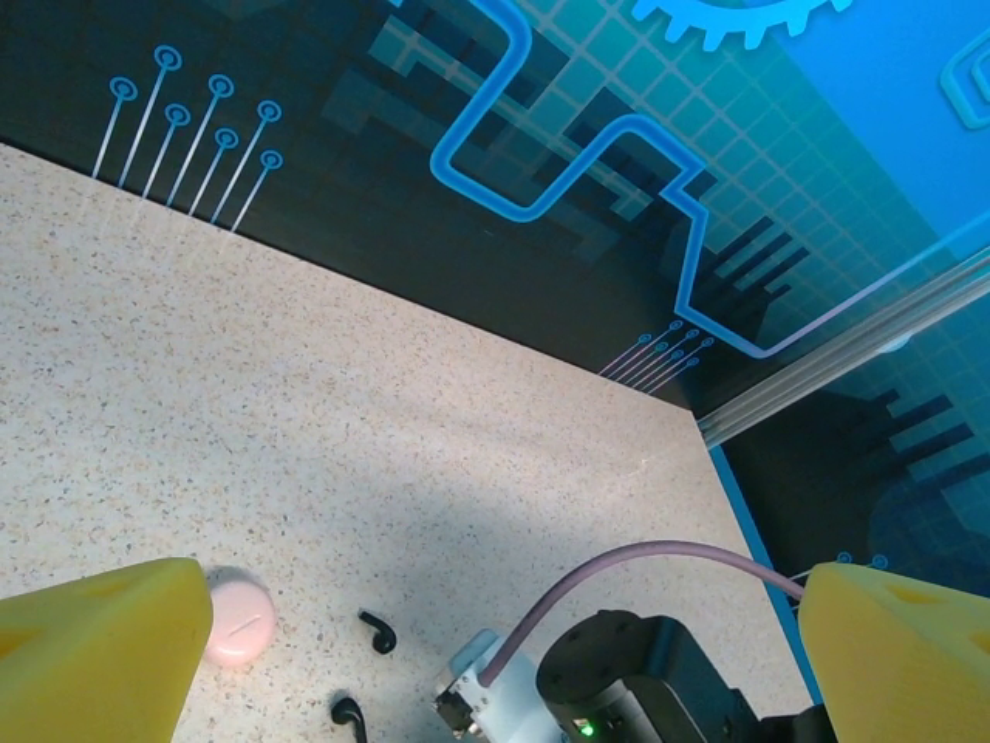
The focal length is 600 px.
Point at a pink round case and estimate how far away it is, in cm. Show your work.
Position in the image: (234, 618)
Edges: (238, 664), (246, 581)
Size in the image = sqrt((246 - 238)^2 + (664 - 581)^2) = 83 px
Real size ≈ 4.6 cm
Distance = focal length * real size / size in the image = 600 * 4.6 / 83 = 33.3 cm
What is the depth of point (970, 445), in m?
0.73
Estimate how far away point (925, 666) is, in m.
0.07
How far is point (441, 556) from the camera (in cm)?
49.4
